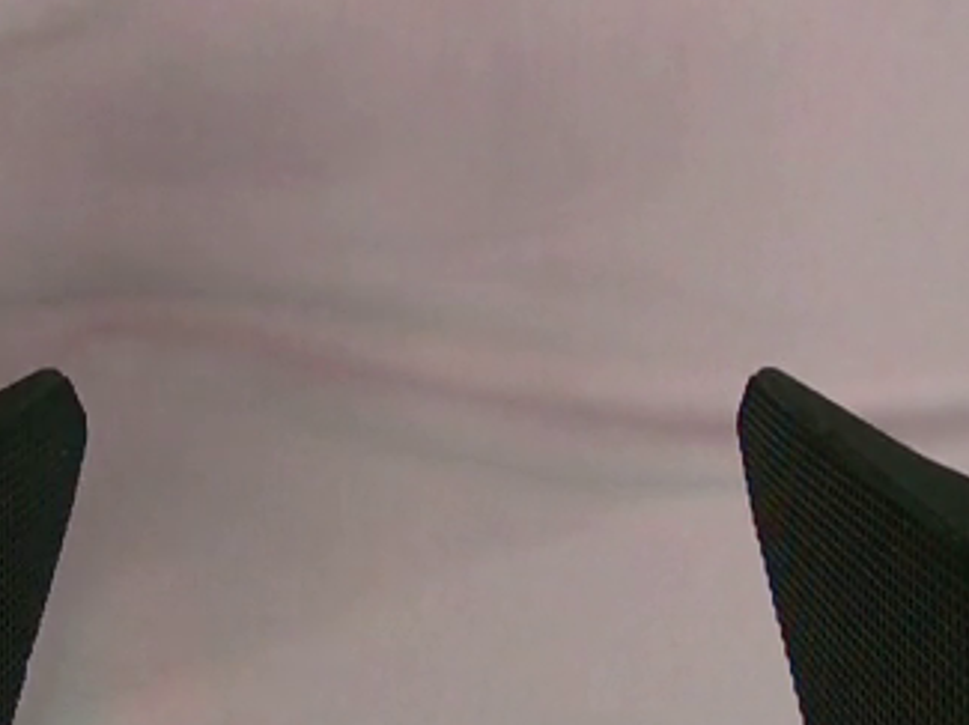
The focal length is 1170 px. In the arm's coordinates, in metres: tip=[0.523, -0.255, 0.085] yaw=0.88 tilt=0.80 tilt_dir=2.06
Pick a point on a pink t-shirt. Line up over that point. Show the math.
Pink t-shirt: at (406, 1)
Spot straight below the gripper: (279, 301)
Offset right in the image ~ 0.024 m
Offset up in the image ~ 0.053 m
Image right, in the arm's axes = (cos(yaw), sin(yaw)) = (cos(0.88), sin(0.88)) = (0.637, 0.771)
Image up, in the arm's axes = (-sin(yaw), cos(yaw)) = (-0.771, 0.637)
Move = offset right * image right + offset up * image up = 0.024 * (0.637, 0.771) + 0.053 * (-0.771, 0.637) = (-0.026, 0.052) m
Goal = tip + move = (0.523, -0.255) + (-0.026, 0.052) = (0.497, -0.203) m
Distance to move = sqrt((-0.026)**2 + 0.052**2) = 0.058 m
Lined up to begin with (within 0.02 m)? 0.058 >= 0.02, so no
